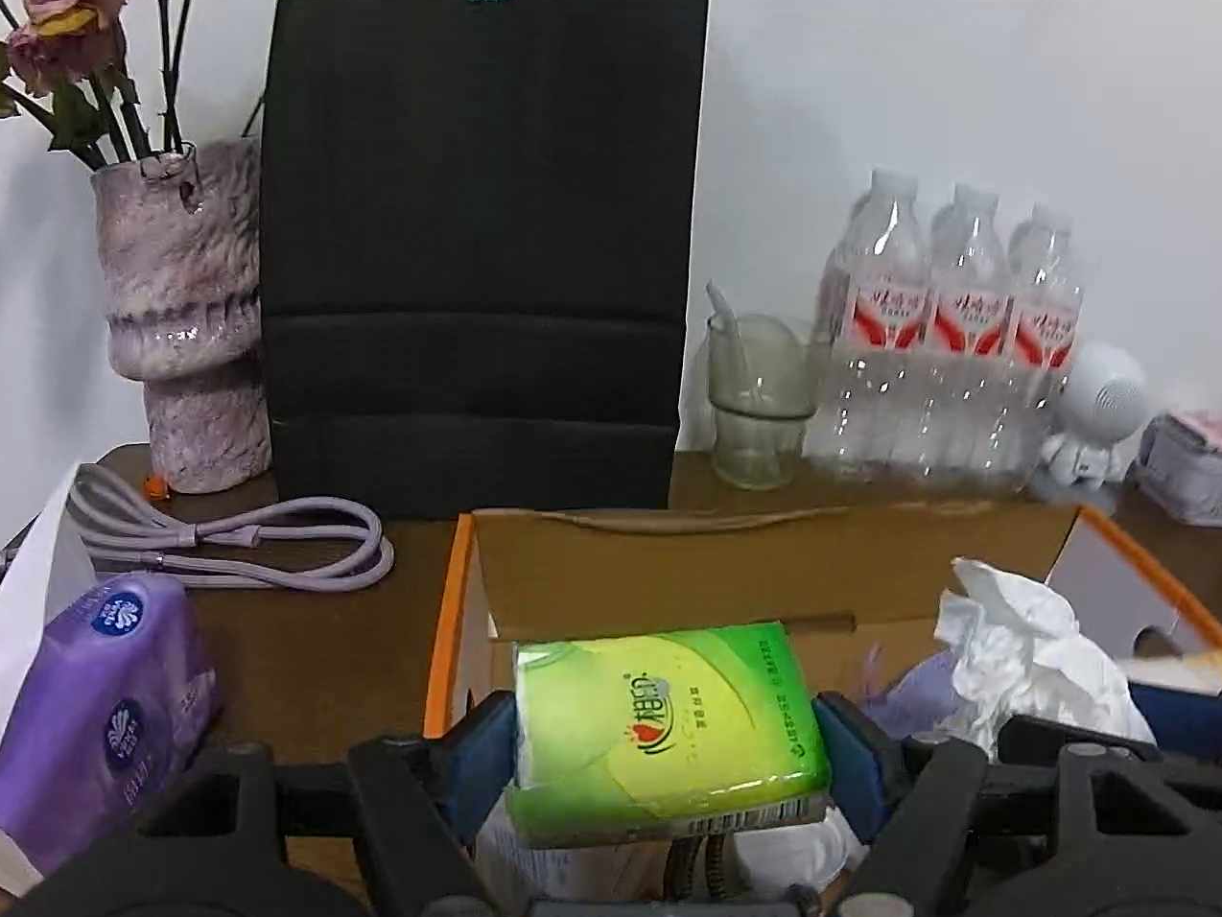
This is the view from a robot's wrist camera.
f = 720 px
Determine whether the green tissue pack at 673,732 is narrower than 6 inches. Reply YES or NO.
YES
What's the as-the-crow-flies distance from the black paper bag at 481,243 to the purple tissue pack at 69,713 in inches?
12.0
Give me the range from the camera to the green tissue pack at 673,732. [inches]
5.5
